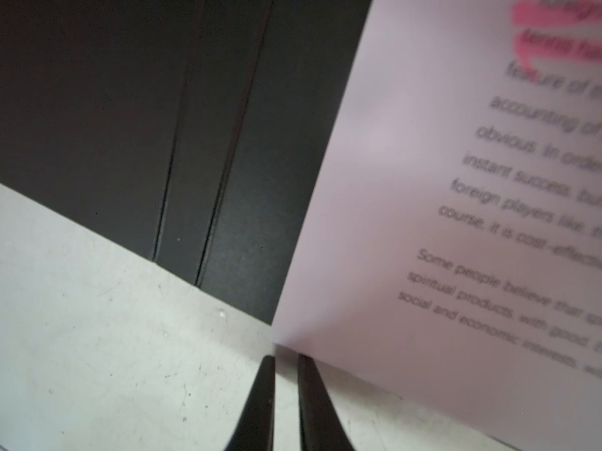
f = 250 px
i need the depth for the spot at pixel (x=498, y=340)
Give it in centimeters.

7.8

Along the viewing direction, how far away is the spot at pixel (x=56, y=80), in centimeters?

8.4

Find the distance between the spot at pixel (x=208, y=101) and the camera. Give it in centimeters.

7.6

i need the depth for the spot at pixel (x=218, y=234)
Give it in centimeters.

8.7

